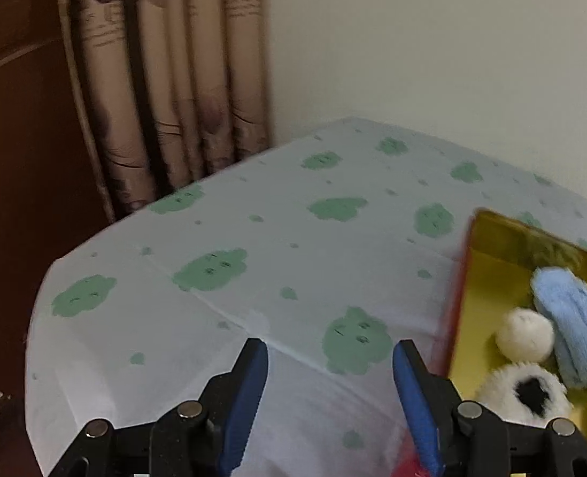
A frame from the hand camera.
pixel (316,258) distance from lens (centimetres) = 29.0
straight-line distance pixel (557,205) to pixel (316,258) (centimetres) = 38.6
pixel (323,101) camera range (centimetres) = 66.8
